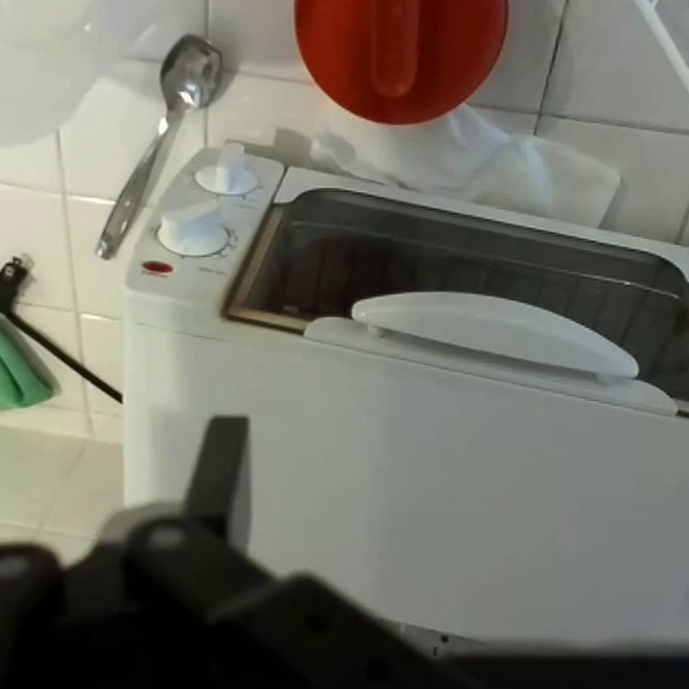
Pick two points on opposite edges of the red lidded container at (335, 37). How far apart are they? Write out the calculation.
Physical size ≈ 12.0 cm
Edges: (294, 21), (508, 21)
Size in the image = 508 - 294 = 214 px
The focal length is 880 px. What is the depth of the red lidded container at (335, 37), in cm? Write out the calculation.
Depth = focal length · physical size / size in the image = 880 · 12.0 / 214 = 49.3 cm
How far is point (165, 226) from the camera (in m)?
0.49
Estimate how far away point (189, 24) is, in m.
0.58
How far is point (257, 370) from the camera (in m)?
0.47
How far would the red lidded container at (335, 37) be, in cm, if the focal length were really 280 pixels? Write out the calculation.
Depth = focal length · physical size / size in the image = 280 · 12.0 / 214 = 15.7 cm
